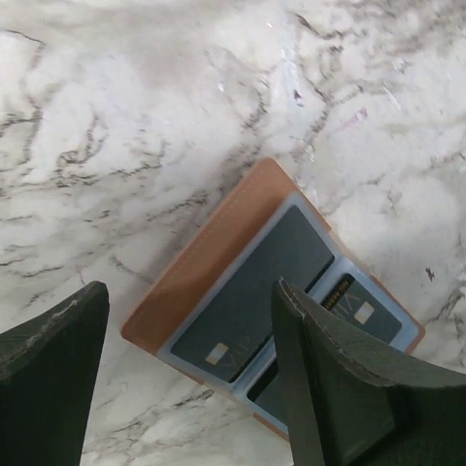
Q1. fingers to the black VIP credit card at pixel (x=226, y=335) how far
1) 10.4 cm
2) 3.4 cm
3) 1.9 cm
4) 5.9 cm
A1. 4)

